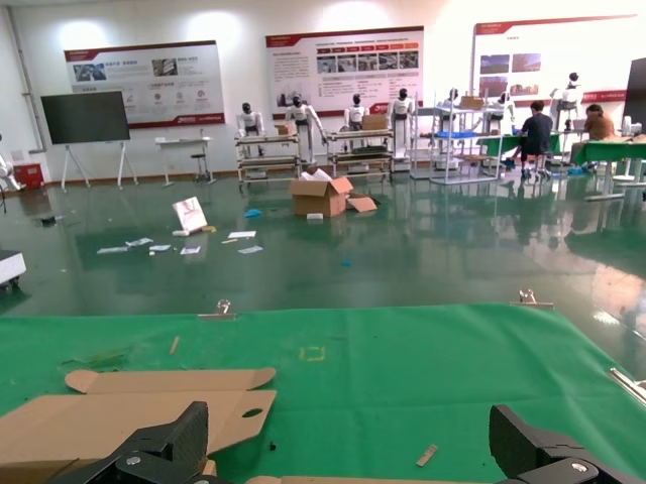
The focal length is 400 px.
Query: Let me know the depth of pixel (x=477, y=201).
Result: The depth is 5.363 meters.
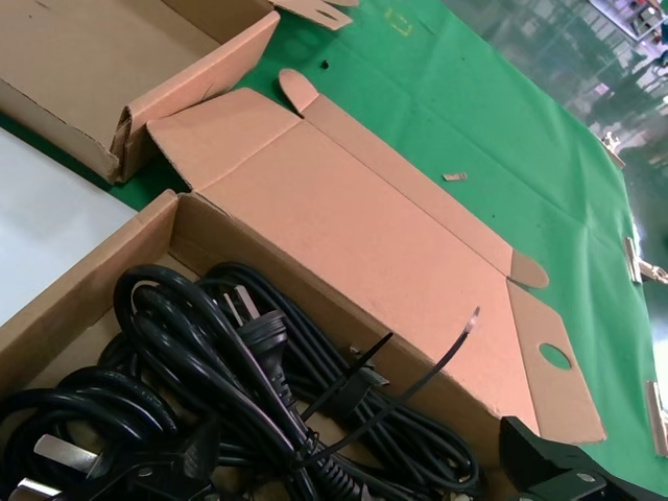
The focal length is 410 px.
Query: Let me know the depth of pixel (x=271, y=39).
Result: The depth is 0.381 meters.
